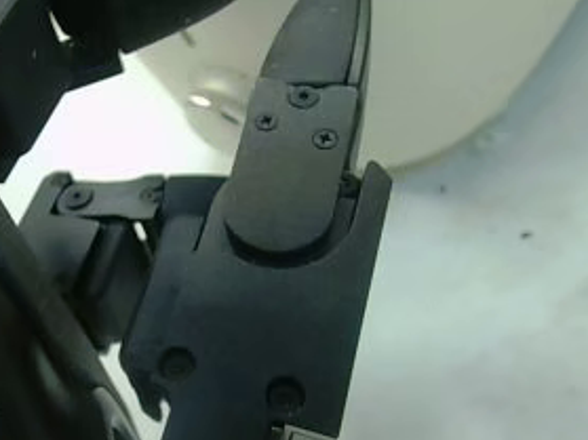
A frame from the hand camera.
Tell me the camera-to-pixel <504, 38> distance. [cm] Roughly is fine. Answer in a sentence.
Pixel <504, 38> is at a depth of 23 centimeters.
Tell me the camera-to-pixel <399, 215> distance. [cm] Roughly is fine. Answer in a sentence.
Pixel <399, 215> is at a depth of 23 centimeters.
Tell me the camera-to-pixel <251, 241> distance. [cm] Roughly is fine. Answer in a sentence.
Pixel <251, 241> is at a depth of 8 centimeters.
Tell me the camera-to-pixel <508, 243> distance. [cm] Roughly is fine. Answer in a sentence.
Pixel <508, 243> is at a depth of 20 centimeters.
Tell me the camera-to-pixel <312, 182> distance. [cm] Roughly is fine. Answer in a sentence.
Pixel <312, 182> is at a depth of 9 centimeters.
